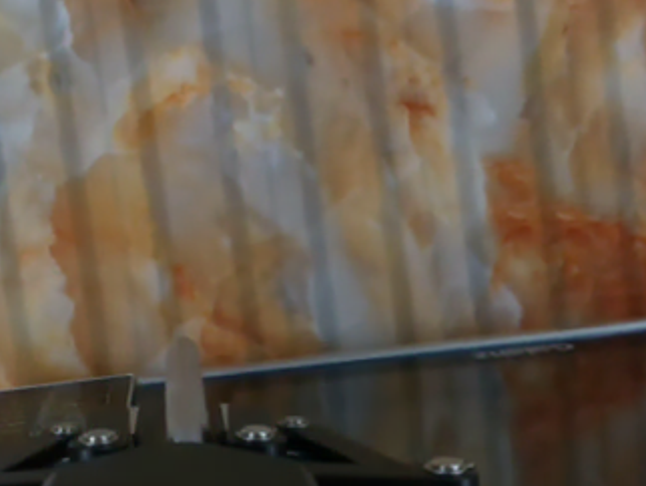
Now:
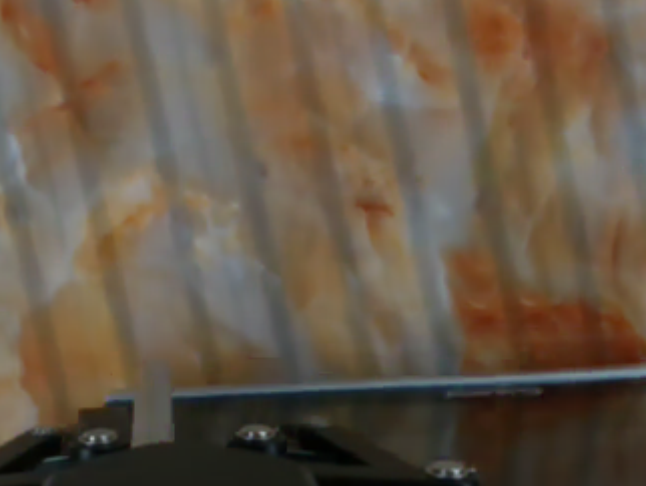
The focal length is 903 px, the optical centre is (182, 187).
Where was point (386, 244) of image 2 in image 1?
[426, 144]
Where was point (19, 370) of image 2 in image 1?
[50, 238]
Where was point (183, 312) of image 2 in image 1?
[217, 194]
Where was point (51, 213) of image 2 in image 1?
[94, 84]
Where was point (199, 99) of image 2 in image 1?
out of view
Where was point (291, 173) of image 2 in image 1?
[337, 64]
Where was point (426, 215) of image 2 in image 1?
[469, 118]
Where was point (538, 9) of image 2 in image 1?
out of view
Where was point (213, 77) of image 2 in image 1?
out of view
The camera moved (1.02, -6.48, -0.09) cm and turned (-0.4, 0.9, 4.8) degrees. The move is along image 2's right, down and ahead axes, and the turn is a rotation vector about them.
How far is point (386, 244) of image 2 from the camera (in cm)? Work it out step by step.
In image 1: (426, 144)
Lens distortion: small
Without the rotation = (426, 144) rotated by (0.4, -0.9, -4.8) degrees = (406, 118)
Disparity in y = 118 - 244 = -126 px
Pixels from centre = 118 - 187 = -69 px
Depth = (focal length * move down - pixels from centre * move ahead) / disparity = (903 * (-6.48) - (-69) * (-0.09)) / (-126) = (-5851.44 - 6.21) / (-126) = -5857.65 / (-126) = 46.5 cm
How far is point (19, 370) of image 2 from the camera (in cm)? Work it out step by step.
In image 1: (50, 238)
Lens distortion: small
Without the rotation = (50, 238) rotated by (0.4, -0.9, -4.8) degrees = (40, 243)
Disparity in y = 243 - 370 = -127 px
Pixels from centre = 243 - 187 = 56 px
Depth = (focal length * move down - pixels from centre * move ahead) / disparity = (903 * (-6.48) - 56 * (-0.09)) / (-127) = (-5851.44 - (-5.04)) / (-127) = -5846.4 / (-127) = 46.0 cm
